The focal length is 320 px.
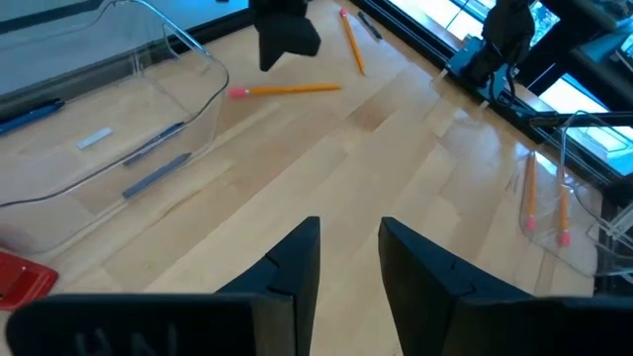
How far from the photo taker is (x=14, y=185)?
1.035 feet

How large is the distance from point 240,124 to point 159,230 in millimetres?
180

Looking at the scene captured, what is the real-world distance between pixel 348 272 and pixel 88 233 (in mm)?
277

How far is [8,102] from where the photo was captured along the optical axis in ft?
1.126

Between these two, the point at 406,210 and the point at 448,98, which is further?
the point at 448,98

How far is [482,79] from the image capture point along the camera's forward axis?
0.656 meters

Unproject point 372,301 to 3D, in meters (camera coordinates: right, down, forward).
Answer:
(0.061, 0.140, 0.372)

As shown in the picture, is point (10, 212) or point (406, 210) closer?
point (10, 212)

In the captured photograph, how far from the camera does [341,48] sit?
61.5 centimetres

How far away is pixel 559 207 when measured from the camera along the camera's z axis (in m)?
0.569

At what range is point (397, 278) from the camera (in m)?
0.086

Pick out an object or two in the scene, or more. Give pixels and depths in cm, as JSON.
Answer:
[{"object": "orange pencil", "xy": [292, 89], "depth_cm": 51.1}]

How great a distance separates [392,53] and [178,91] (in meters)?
0.435

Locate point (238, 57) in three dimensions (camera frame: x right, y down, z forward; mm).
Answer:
(-129, -198, 512)

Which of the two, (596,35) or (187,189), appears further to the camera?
(596,35)

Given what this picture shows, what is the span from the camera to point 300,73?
53.9 centimetres

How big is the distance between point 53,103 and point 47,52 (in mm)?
76

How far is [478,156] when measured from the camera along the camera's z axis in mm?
576
